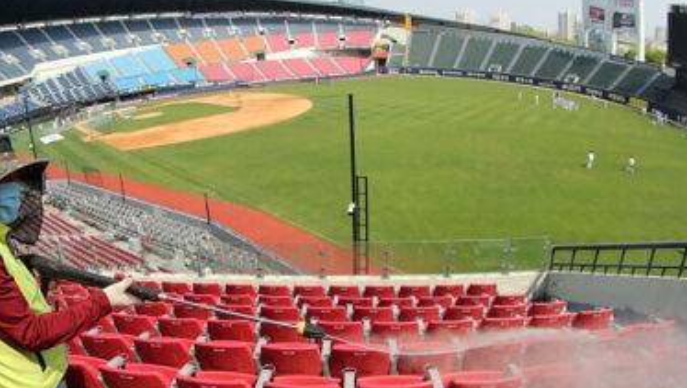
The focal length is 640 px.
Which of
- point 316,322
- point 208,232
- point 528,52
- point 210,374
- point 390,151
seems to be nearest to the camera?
point 210,374

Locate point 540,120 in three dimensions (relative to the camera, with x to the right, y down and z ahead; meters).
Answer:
(12.68, -4.68, 43.10)

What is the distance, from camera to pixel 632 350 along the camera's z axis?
651 cm

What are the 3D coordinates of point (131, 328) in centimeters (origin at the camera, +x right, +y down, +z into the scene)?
(-269, 170, 791)

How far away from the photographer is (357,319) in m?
9.29

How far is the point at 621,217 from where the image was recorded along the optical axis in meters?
24.0

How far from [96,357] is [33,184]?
12.8ft

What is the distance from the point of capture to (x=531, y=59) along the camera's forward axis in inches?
2536

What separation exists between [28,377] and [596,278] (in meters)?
9.79

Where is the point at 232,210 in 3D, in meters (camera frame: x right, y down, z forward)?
(-4.45, 0.67, 25.41)

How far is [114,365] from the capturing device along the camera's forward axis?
5.49 meters

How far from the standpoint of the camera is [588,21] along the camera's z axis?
6408cm

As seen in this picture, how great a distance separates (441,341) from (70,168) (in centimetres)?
2973

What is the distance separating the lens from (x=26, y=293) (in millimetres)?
3055

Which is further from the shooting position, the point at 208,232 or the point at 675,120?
the point at 675,120

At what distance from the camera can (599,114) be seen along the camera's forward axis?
45.3 m

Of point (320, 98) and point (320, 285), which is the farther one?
point (320, 98)

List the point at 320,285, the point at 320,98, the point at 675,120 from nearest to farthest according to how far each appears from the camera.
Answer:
the point at 320,285
the point at 675,120
the point at 320,98

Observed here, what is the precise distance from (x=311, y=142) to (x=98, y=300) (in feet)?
111

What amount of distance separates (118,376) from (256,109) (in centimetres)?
4494

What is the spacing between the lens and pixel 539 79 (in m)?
59.5

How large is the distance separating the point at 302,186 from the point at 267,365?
868 inches

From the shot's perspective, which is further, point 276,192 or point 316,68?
point 316,68
